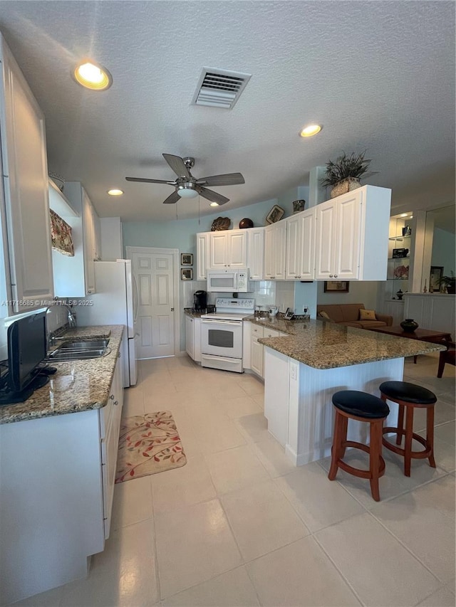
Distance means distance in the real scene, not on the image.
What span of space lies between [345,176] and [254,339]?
2.31 metres

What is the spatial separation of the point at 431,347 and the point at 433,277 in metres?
4.47

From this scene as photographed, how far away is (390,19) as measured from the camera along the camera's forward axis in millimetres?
1075

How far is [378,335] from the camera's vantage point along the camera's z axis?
8.15ft

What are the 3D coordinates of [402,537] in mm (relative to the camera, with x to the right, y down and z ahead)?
(1005, 1353, 1422)

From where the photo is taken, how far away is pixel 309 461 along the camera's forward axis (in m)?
2.02

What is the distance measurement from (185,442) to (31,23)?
2.77m

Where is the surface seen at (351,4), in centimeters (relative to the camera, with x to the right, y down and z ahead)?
(50, -122, 100)

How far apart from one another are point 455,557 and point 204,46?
2880 millimetres

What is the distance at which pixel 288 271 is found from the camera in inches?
125

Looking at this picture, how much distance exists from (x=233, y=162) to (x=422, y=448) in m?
3.21

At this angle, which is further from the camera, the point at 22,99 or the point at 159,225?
the point at 159,225

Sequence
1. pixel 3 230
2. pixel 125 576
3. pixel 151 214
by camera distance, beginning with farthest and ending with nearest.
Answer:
pixel 151 214 > pixel 125 576 > pixel 3 230

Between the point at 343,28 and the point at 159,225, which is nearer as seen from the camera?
the point at 343,28

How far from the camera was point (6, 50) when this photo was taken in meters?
1.04

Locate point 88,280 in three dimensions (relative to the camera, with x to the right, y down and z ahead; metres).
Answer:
(-1.46, -0.24, 2.57)

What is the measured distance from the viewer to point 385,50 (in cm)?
123

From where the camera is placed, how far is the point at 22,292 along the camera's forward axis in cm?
114

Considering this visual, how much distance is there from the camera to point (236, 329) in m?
3.81

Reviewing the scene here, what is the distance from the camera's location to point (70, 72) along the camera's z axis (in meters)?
1.26

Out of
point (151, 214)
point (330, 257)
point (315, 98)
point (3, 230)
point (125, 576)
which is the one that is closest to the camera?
point (3, 230)

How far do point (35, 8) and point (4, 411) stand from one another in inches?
65.0

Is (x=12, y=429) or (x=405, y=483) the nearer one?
(x=12, y=429)
